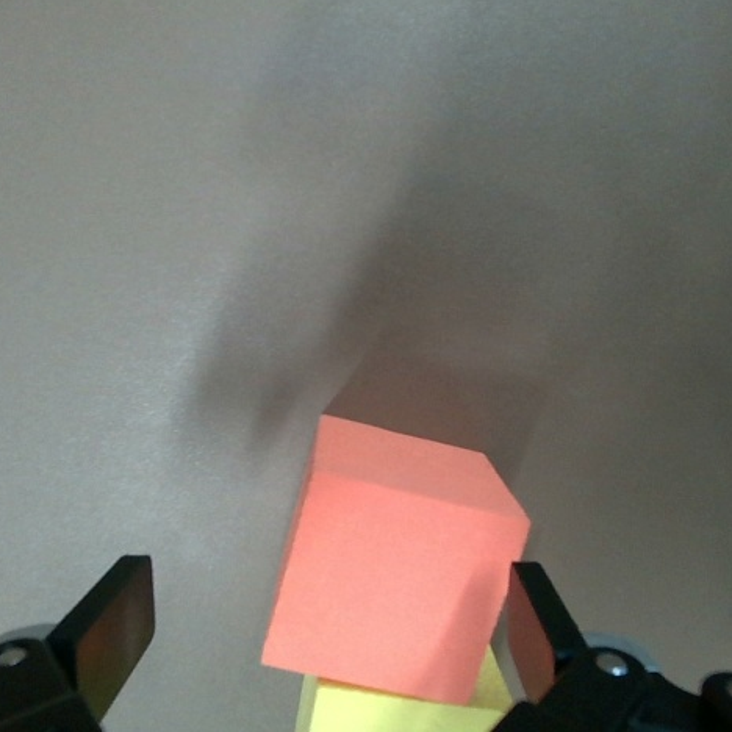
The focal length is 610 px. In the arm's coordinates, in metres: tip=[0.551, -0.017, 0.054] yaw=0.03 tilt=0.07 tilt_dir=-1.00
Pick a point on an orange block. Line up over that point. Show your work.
Orange block: pixel (407, 537)
Going straight down, the gripper lands at: (331, 588)
Offset right in the picture ~ 0.020 m
Offset up in the picture ~ 0.014 m
Picture right, in the arm's axes = (cos(yaw), sin(yaw)) = (cos(0.03), sin(0.03)) = (1.000, 0.030)
Picture up, in the arm's axes = (-sin(yaw), cos(yaw)) = (-0.030, 1.000)
Move = offset right * picture right + offset up * picture up = 0.020 * (1.000, 0.030) + 0.014 * (-0.030, 1.000) = (0.020, 0.015) m
New position = tip + move = (0.551, -0.017) + (0.020, 0.015) = (0.571, -0.002) m
Length of the move = sqrt(0.020**2 + 0.015**2) = 0.025 m
Lined up before the move (within 0.02 m)? 0.025 >= 0.02, so no
